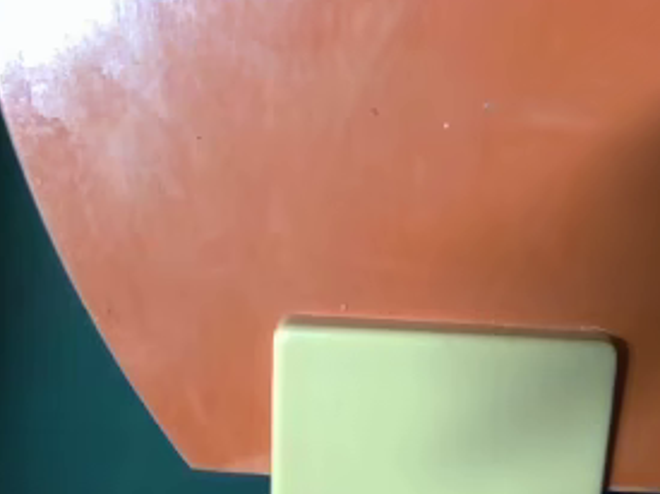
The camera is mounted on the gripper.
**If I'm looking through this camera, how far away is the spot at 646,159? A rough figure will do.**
about 7 cm

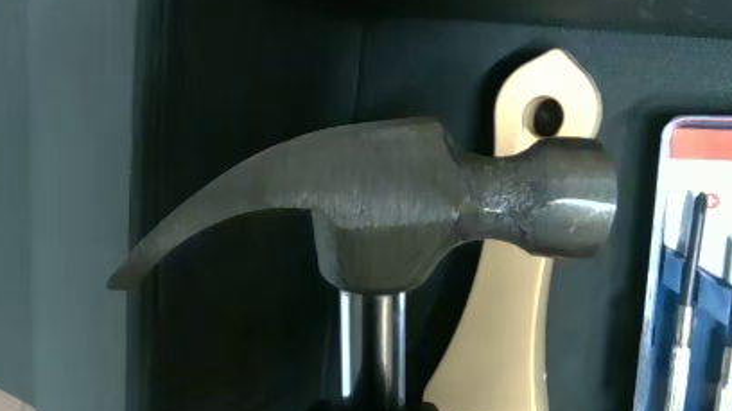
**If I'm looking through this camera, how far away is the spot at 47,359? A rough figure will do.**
about 25 cm

